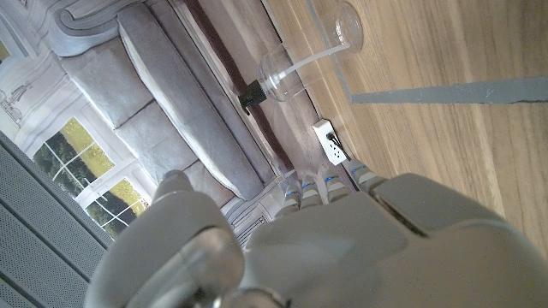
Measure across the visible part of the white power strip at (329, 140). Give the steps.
Physical size ~ 14.8 cm
Edges: (319, 120), (340, 162)
Apparent size = sqrt((340 - 319)**2 + (162 - 120)**2) = 47 px
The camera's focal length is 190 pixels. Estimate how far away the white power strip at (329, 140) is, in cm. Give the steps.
Depth = focal length * physical size / apparent size = 190 * 14.8 / 47 = 59.8 cm
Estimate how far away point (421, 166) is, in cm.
28.6
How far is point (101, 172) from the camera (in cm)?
55.8
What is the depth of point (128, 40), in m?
0.48
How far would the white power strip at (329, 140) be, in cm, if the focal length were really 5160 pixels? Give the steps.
Depth = focal length * physical size / apparent size = 5160 * 14.8 / 47 = 1624.9 cm
